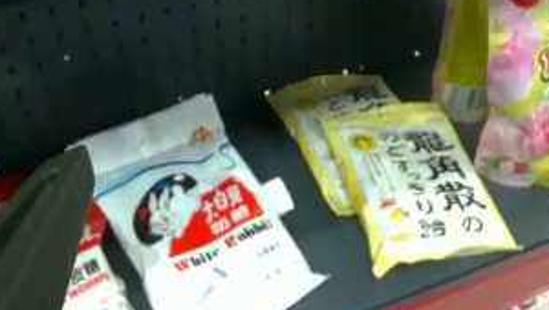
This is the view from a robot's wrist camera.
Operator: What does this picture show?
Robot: It shows bags of candy lying on a dark shelf, with part of a dark gripper at the left.
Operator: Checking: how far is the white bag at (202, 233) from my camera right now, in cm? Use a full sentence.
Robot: The white bag at (202, 233) appears at a camera distance of 48.3 cm.
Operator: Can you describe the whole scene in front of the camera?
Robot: Several bags of sweets lie on a dark store shelf with a perforated back panel. A white bag with a rabbit picture is left of center, two yellow and white bags with Japanese writing overlap to its right, and pink floral packaging is at the right edge. A dark gripper part reaches in from the left, over a partly hidden red and white package.
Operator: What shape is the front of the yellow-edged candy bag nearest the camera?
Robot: It is roughly rectangular.
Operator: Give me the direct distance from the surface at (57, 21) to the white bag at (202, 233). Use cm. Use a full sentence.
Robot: A straight line from the surface at (57, 21) to the white bag at (202, 233) would be 23.1 cm long.
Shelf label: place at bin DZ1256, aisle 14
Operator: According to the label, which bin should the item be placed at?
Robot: Bin DZ1256
